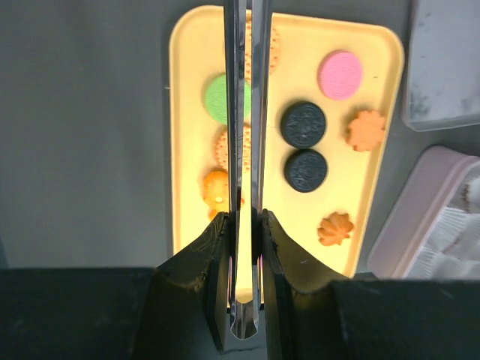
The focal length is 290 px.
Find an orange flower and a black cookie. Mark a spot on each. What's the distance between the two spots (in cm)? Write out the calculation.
Orange flower: at (367, 127), depth: about 29.7 cm
Black cookie: at (304, 123), depth: about 28.1 cm
Offset across the image: about 6.9 cm
Depth offset = 29.7 - 28.1 = 1.6 cm
Straight-line distance = sqrt(offset across the image^2 + depth offset^2) = sqrt(6.9^2 + 1.6^2) = 7.1 cm
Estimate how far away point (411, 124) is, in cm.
32.4
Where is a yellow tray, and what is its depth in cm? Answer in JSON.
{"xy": [309, 39], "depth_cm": 26.5}
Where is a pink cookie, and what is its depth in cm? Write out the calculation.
Position in the image: (340, 73)
Edge pixels: (340, 50), (340, 99)
Size in the image = 99 - 50 = 49 px
Physical size: about 4.4 cm
Distance from the camera = focal length * physical size / size in the image = 290 * 4.4 / 49 = 26.0 cm
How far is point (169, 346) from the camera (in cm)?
4.2
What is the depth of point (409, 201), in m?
0.342
